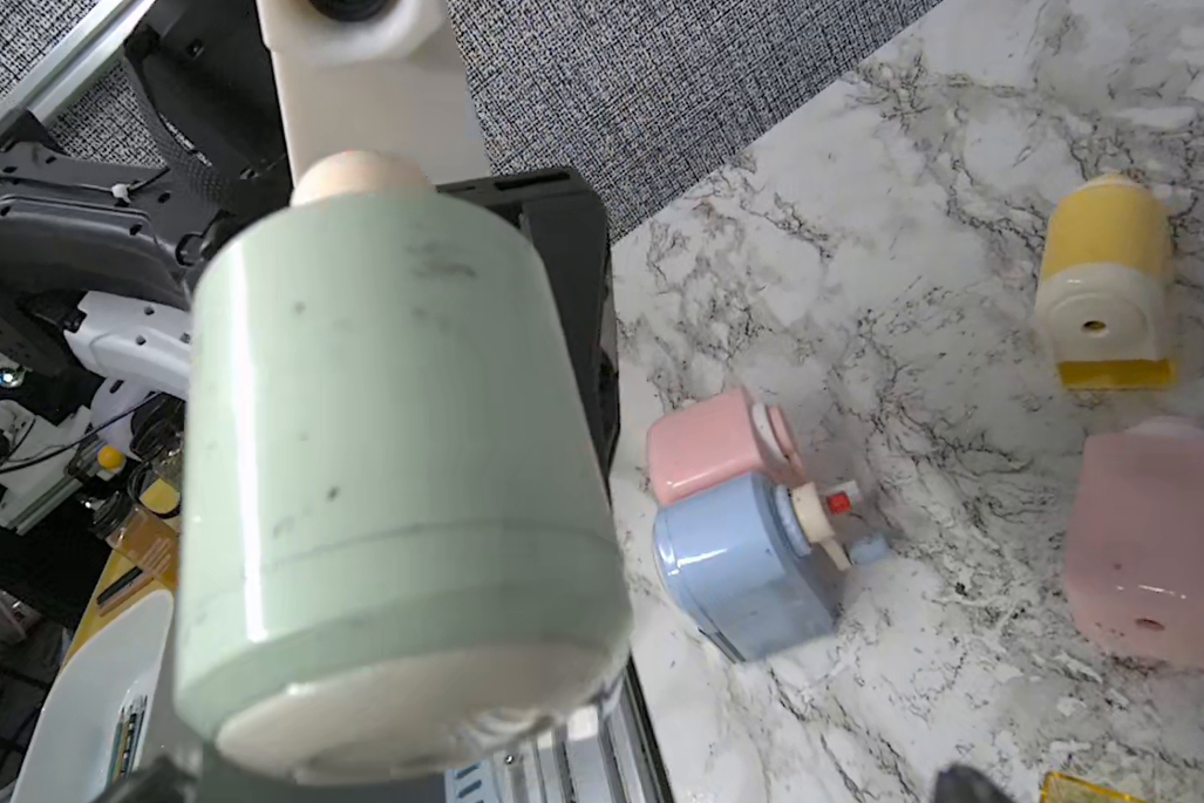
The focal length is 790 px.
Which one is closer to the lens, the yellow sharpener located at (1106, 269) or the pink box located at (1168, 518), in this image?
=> The pink box
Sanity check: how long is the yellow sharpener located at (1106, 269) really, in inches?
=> 3.8 in
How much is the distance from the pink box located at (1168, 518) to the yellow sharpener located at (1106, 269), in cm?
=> 11.3 cm
